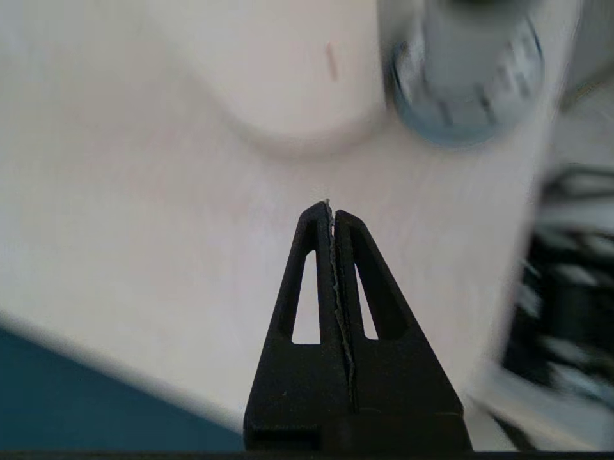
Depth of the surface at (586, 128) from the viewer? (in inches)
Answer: 42.1 in
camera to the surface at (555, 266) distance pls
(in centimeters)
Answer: 84.7 cm
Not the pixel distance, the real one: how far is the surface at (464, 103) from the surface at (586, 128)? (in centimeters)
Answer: 92.2 cm
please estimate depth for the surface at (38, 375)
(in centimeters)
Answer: 76.5 cm
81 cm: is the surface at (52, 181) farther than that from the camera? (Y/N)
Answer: N
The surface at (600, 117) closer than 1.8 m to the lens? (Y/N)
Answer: Y
